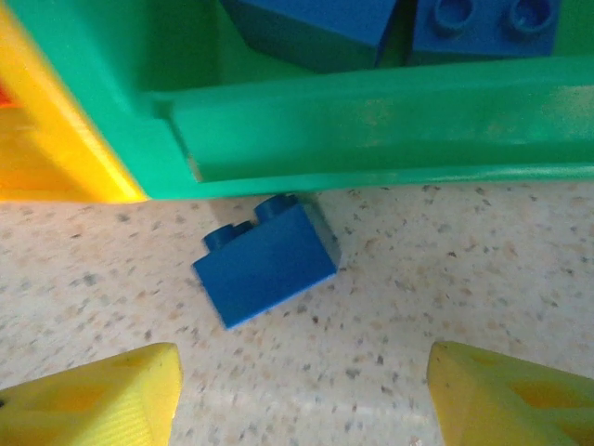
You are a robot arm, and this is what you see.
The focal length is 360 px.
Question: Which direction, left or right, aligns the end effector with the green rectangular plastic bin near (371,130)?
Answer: right

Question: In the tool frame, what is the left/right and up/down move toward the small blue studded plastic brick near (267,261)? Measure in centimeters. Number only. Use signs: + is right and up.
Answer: -0.9, 2.7

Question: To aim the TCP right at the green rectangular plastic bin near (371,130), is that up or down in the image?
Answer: up

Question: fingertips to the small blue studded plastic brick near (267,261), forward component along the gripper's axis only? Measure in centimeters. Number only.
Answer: 0.6

